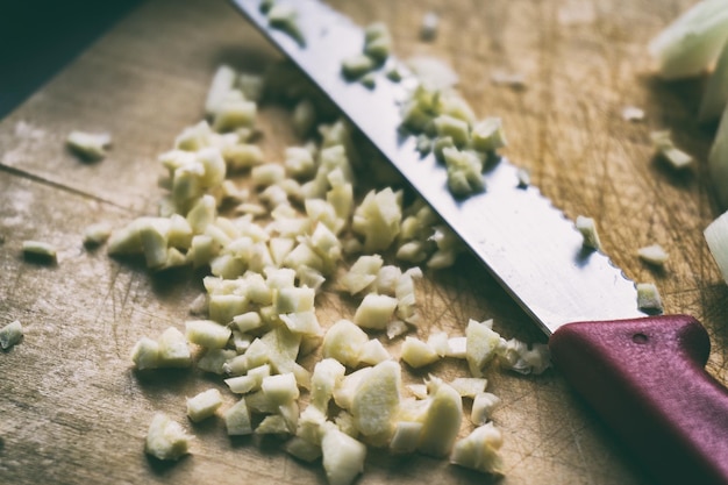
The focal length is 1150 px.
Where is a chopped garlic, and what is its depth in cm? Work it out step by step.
Pixel: (441, 419)
Edges: (435, 456), (445, 384)
Size in the image = √((445 - 435)² + (456 - 384)²) = 73 px
Actual size ≈ 1.1 cm
Depth = focal length · actual size / size in the image = 1150 · 1.1 / 73 = 17.3 cm
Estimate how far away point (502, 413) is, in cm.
18.1
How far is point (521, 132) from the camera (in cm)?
22.5
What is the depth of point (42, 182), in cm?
21.3
